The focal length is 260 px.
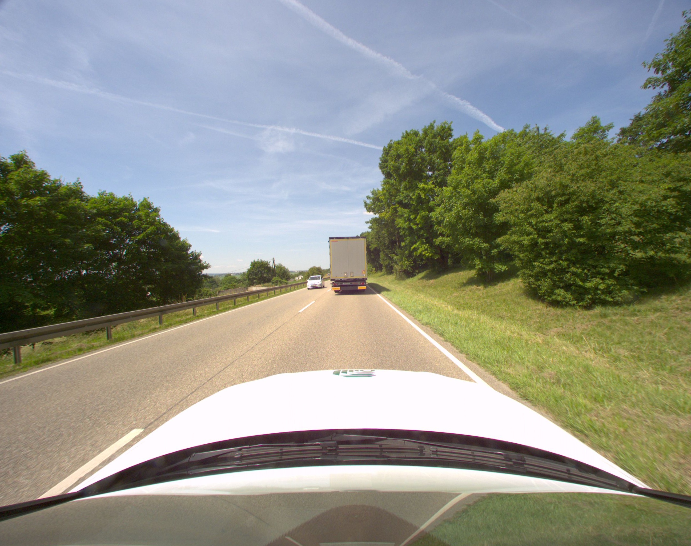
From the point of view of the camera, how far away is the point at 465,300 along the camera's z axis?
12847mm

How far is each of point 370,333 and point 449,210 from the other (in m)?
13.7

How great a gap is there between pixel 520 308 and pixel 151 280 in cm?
2584

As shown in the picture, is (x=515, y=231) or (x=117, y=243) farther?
(x=117, y=243)

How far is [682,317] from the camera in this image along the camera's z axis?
19.9 feet

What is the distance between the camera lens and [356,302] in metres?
13.0

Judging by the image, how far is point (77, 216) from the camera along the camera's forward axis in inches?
616

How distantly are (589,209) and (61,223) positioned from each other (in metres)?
25.2

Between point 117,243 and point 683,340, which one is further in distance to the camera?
point 117,243

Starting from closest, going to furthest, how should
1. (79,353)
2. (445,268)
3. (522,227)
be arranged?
(79,353) < (522,227) < (445,268)

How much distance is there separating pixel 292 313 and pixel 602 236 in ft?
33.5

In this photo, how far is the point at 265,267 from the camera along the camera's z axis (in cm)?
7206

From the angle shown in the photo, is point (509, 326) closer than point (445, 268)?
Yes

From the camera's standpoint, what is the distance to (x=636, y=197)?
6748 millimetres

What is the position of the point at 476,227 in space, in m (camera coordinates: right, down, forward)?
(7.74, -2.67, 15.87)

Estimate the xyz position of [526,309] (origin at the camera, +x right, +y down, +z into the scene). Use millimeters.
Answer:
(6364, 1343, 9349)

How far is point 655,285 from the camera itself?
8.08m

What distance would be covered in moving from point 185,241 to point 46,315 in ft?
33.8

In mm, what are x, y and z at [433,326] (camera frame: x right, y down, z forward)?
(2169, 1422, 6724)

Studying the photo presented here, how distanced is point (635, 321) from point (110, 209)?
27374mm

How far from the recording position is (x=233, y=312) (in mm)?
12510

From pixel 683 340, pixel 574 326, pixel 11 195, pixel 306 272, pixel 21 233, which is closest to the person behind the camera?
pixel 683 340

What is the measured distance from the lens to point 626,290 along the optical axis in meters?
7.50
